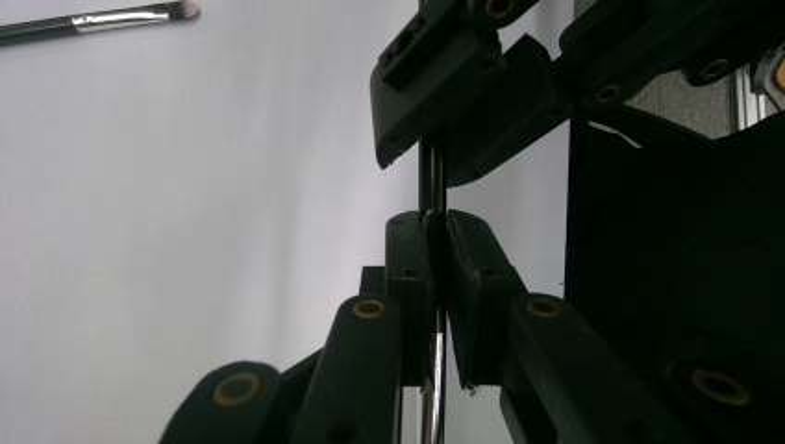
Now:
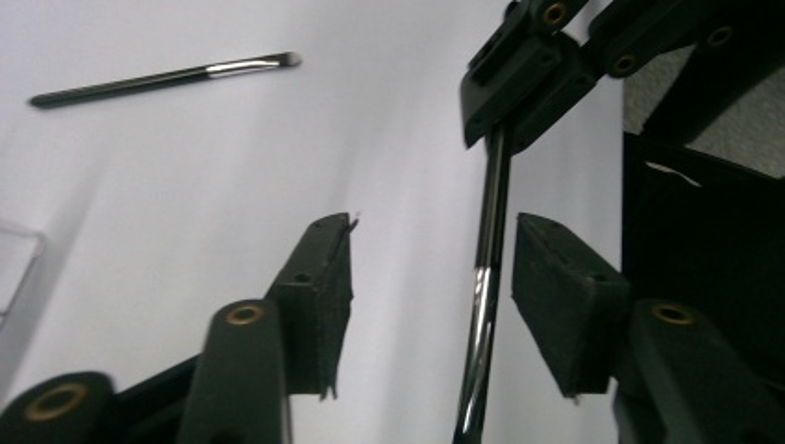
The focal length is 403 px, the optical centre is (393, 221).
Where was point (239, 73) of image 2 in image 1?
[118, 27]
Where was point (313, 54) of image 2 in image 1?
[214, 3]
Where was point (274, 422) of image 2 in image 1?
on the gripper
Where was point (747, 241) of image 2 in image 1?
[682, 208]
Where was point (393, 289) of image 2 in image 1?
[323, 288]
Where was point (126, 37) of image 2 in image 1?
out of view
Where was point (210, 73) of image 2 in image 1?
[78, 26]
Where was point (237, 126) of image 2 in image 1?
[122, 98]
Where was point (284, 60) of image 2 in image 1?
[176, 10]
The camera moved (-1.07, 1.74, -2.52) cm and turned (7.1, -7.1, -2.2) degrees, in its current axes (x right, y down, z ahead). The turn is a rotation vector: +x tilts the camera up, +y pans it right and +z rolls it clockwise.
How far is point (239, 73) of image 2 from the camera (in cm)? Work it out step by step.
In image 1: (118, 27)
Lens distortion: small
Corrected for the turn = (118, 27) rotated by (-7.1, 7.1, 2.2) degrees = (202, 88)
Parallax in x = 202 - 239 = -37 px
Pixels from centre = 202 - 393 = -191 px
Depth = (focal length × move right - pixels from centre × move ahead) / parallax = (403 × (-1.07) - (-191) × (-2.52)) / (-37) = (-431.21 - 481.32) / (-37) = -912.53 / (-37) = 24.7 cm
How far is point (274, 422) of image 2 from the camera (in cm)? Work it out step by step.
In image 1: it moves with the camera, so can't triangulate
Depth by eye ≈ 4.9 cm
